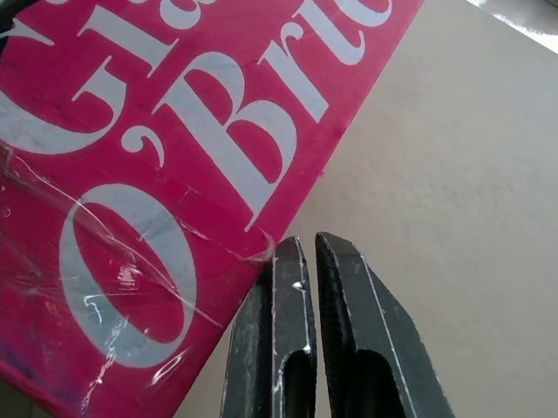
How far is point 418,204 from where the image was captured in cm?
14.7

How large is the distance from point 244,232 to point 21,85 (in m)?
0.069

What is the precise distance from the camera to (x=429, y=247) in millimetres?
142

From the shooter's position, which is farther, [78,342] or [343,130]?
[343,130]

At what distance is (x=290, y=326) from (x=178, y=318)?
0.032 m

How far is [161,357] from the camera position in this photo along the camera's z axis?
76mm

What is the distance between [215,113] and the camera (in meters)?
0.097

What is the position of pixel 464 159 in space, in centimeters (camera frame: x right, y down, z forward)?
(8.7, -2.3, 15.7)

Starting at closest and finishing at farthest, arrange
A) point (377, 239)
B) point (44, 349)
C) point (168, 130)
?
point (44, 349), point (168, 130), point (377, 239)

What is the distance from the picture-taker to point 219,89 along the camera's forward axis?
0.322ft

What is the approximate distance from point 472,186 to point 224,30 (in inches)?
4.89

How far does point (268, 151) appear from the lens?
9.7 centimetres

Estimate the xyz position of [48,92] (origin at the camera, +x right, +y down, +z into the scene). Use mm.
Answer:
(-59, -30, 88)

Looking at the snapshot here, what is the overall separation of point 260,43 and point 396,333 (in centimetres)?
8.8

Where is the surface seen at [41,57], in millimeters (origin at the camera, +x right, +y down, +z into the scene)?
(-62, -40, 89)

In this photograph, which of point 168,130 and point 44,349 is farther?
point 168,130

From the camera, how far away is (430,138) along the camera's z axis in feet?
0.518

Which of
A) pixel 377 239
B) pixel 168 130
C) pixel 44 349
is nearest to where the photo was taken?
pixel 44 349

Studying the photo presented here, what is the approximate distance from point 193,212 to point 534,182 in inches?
6.25

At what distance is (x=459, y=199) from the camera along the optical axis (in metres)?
0.150

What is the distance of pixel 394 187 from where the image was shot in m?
0.148

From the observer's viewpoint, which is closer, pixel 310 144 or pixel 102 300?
pixel 102 300

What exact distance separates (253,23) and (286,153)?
0.042 metres
